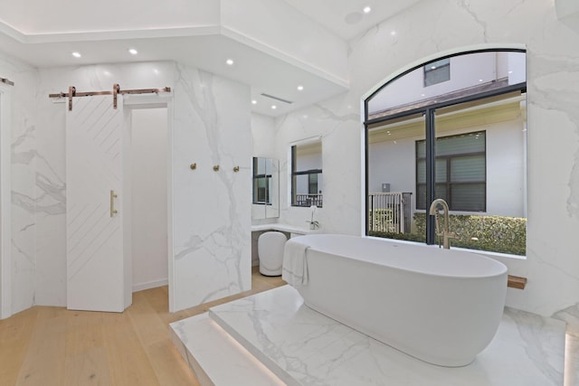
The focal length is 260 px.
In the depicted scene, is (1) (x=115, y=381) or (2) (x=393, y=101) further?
(2) (x=393, y=101)

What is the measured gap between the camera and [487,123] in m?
2.63

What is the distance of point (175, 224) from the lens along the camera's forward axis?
279cm

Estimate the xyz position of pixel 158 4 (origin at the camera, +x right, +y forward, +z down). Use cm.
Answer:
(-119, 237, -171)

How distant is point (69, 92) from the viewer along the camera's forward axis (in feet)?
9.30

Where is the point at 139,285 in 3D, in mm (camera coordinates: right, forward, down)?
(-1972, 3426, 1215)

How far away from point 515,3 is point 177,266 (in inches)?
157

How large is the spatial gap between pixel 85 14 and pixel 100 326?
291cm

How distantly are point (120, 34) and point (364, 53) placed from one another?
8.96ft

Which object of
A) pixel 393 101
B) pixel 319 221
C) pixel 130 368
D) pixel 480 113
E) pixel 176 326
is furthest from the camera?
pixel 319 221

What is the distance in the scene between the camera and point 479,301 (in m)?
1.46

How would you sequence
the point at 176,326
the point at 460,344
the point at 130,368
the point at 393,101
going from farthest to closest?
the point at 393,101 > the point at 176,326 > the point at 130,368 > the point at 460,344

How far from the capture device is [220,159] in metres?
3.13

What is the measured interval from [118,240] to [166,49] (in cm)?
205

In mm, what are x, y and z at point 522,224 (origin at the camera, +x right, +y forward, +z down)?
(2103, 2348, 286)

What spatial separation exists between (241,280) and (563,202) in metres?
3.18

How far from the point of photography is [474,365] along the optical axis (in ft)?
5.15

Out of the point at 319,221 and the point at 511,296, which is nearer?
the point at 511,296

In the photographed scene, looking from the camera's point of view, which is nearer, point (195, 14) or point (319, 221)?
point (195, 14)

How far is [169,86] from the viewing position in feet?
9.12

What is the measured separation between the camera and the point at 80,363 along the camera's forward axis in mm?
1922

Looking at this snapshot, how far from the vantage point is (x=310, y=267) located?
228cm

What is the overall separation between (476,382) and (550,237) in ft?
4.63
